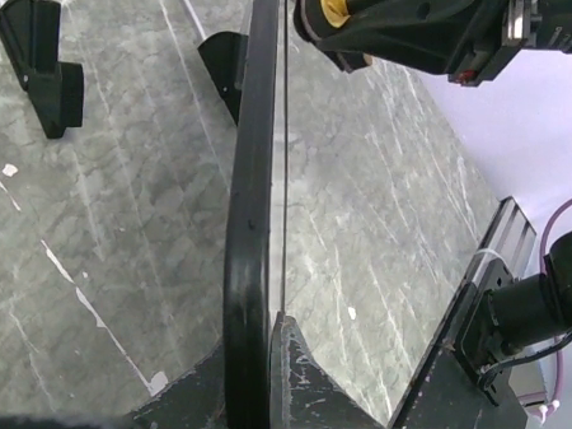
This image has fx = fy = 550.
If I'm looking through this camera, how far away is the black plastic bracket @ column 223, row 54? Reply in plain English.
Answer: 395 mm.
